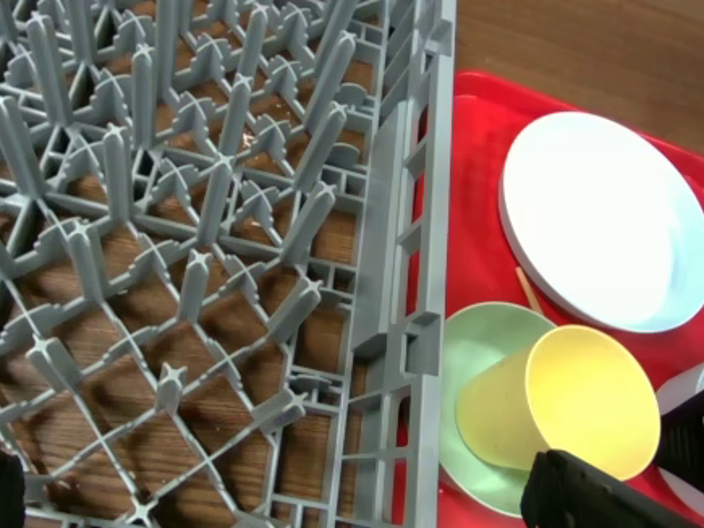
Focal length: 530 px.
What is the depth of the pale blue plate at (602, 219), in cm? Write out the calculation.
Physical span ≈ 18.6 cm
Edges: (517, 136), (695, 315)
Span in the image = sqrt((695 - 517)^2 + (315 - 136)^2) = 252 px
Depth = focal length * physical span / span in the image = 530 * 18.6 / 252 = 39.1 cm
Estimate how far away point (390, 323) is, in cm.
27.6
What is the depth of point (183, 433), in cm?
28.1
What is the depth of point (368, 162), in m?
0.367
